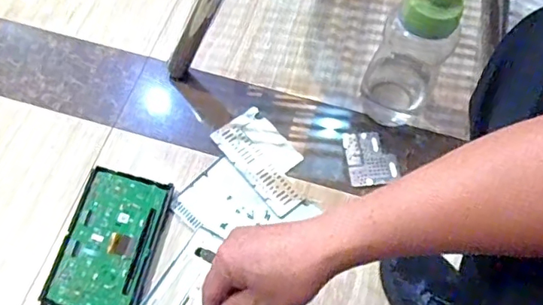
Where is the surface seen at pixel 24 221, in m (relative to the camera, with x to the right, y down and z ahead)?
(-0.373, 0.104, 0.776)

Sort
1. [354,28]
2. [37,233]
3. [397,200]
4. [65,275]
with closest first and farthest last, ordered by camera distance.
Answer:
[397,200], [65,275], [37,233], [354,28]

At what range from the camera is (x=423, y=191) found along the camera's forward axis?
0.359m

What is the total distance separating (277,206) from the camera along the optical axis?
788mm

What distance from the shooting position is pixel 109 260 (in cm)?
71.4

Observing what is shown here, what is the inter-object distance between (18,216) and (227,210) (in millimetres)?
318

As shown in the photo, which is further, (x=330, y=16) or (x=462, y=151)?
(x=330, y=16)

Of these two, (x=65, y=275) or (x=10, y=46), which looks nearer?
(x=65, y=275)

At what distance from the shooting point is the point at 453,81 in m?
0.931

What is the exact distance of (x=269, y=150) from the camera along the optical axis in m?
0.831

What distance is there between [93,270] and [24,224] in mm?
159

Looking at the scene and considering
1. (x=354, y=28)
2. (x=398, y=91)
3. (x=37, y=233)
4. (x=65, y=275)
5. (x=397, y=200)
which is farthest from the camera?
(x=354, y=28)

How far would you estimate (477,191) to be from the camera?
33.7 cm

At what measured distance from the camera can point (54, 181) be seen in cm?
81.2

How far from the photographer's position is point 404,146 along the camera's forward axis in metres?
0.857

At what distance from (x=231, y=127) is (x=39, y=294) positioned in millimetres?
372

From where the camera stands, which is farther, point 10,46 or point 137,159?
point 10,46

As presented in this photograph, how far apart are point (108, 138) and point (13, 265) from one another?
0.236 meters

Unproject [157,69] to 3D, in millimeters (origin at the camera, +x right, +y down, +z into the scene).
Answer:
(-198, -145, 901)

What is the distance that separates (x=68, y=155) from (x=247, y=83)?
0.317 metres

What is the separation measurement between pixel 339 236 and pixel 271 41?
632mm

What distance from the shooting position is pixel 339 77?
3.013 ft

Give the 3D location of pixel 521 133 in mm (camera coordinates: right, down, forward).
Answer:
(165, -13, 346)
